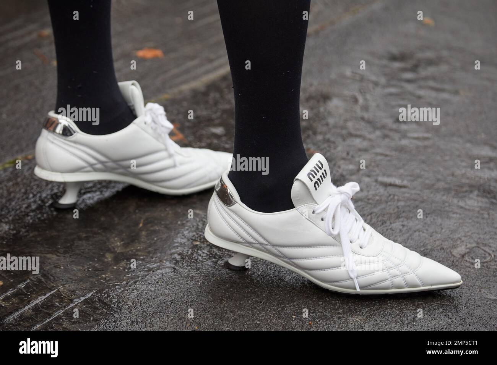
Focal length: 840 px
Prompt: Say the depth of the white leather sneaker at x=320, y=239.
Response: 81.5 centimeters

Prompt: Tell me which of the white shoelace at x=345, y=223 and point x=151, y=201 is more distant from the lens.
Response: point x=151, y=201

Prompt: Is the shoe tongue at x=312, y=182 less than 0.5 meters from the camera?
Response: nope

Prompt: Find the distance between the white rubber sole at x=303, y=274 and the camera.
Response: 83.3 centimeters

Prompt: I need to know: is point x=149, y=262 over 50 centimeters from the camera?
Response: yep

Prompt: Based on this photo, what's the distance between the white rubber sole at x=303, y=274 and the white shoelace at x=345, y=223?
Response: 6.7 centimeters

